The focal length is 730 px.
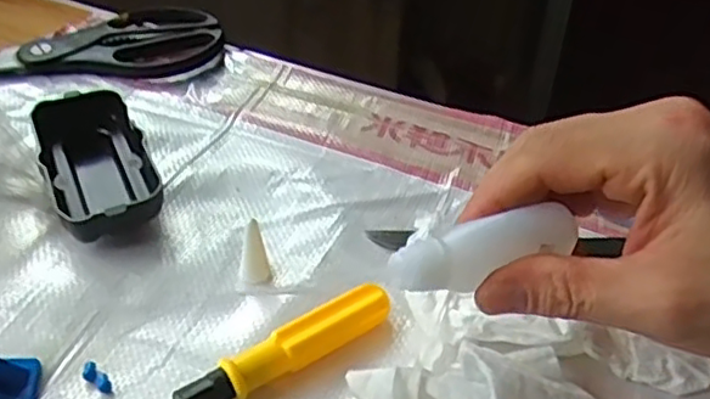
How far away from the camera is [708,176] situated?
22.6 cm

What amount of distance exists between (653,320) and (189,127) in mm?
300

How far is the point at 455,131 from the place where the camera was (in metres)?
0.450

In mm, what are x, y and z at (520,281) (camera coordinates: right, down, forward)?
(56, 27, 247)

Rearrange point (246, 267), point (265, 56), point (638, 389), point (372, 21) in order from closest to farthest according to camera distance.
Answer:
point (638, 389) → point (246, 267) → point (265, 56) → point (372, 21)

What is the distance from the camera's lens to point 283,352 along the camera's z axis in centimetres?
29.8

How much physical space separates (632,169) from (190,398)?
0.179 meters

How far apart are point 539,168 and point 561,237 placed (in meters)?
0.029

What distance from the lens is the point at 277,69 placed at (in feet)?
1.638

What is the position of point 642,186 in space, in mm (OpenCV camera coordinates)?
(91, -4, 234)

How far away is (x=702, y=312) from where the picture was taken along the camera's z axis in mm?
232

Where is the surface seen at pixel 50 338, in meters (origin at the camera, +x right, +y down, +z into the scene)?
(-0.132, 0.060, 0.315)

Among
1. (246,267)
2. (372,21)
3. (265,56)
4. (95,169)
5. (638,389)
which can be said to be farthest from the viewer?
(372,21)

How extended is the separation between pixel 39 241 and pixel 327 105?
0.195 m

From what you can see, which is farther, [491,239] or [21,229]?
[21,229]

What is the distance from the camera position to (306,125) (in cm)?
45.2

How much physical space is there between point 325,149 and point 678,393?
0.738ft

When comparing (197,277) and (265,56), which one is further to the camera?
(265,56)

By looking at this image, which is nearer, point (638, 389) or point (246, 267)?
point (638, 389)

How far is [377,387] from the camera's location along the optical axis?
27.0 cm

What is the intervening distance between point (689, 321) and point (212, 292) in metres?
0.202

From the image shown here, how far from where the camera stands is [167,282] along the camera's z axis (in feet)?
1.123

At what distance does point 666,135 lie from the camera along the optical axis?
0.752 feet
